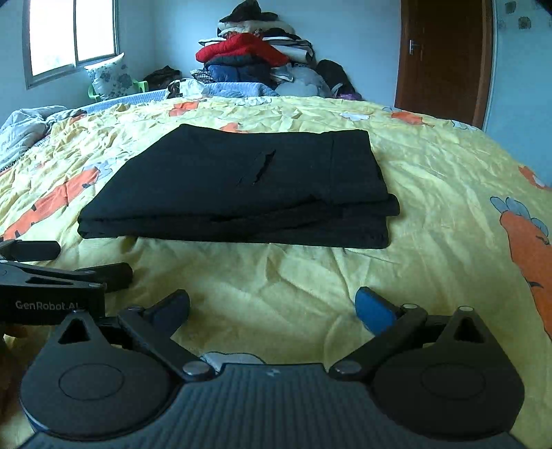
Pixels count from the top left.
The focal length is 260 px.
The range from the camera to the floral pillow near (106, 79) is 5.3ft.
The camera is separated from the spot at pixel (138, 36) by 6.3ft.
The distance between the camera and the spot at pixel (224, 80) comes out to 5.1ft.
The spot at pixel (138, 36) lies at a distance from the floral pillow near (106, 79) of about 2.9ft.
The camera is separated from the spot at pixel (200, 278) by 0.5ft.
